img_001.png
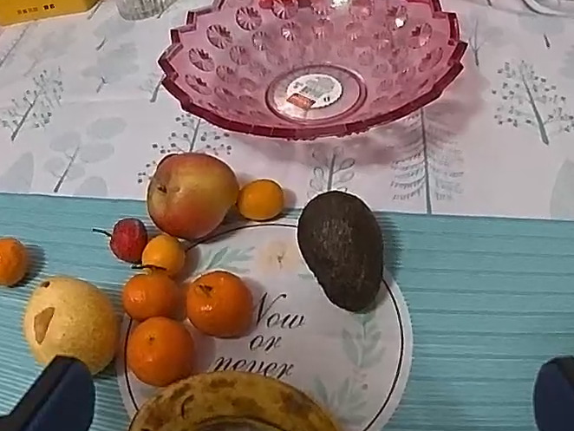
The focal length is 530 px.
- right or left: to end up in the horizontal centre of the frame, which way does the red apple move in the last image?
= right
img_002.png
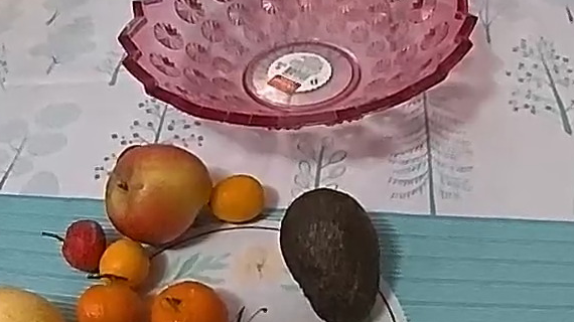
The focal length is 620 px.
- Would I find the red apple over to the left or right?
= left
